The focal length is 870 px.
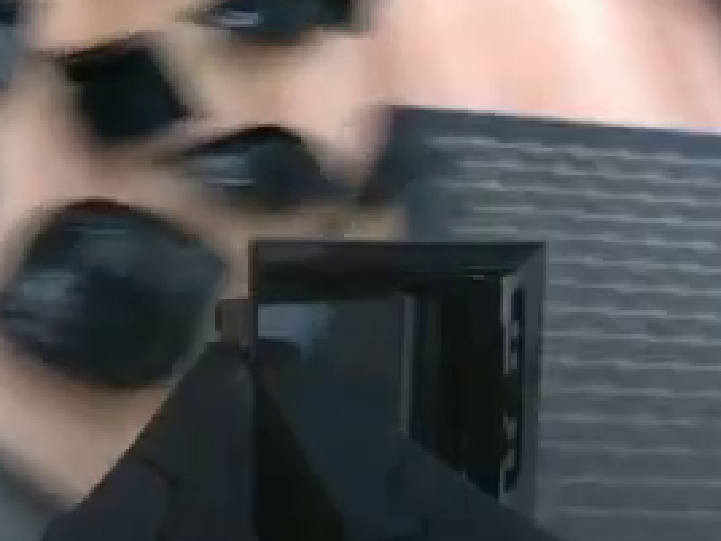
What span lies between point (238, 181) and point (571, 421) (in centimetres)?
20.8

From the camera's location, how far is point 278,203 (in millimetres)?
404

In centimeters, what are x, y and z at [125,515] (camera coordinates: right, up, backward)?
(-1.7, -1.8, -6.2)

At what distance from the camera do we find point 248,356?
3.93 inches

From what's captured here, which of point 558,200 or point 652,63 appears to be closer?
point 558,200

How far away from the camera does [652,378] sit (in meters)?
0.253

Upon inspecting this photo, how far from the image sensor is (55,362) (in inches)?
12.44

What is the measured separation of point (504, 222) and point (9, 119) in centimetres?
24.2

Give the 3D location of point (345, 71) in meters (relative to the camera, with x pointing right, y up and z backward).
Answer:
(-0.009, 0.106, -0.470)

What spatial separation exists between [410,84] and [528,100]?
67 millimetres

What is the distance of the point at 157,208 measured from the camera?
1.270 ft

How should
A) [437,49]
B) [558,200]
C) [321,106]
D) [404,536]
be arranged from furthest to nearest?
[437,49] > [321,106] > [558,200] > [404,536]

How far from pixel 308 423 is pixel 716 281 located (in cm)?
22.4

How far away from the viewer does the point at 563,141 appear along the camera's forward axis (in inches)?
11.37

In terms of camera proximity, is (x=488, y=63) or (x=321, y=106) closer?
(x=321, y=106)

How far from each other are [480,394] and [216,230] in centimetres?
27.4

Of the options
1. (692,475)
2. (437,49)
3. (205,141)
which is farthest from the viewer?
(437,49)

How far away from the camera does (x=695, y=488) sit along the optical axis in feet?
0.789

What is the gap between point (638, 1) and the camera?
1.897ft

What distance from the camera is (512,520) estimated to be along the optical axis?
0.226ft

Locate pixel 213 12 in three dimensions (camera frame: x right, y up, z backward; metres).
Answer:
(-0.077, 0.136, -0.448)

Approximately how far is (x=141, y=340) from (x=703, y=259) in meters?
0.190

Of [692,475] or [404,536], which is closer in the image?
[404,536]
